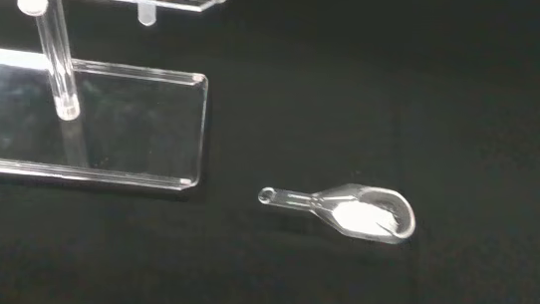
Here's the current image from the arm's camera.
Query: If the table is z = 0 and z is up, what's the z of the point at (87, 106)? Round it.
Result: Approximately 0 centimeters
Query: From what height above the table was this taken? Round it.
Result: Approximately 40 centimeters
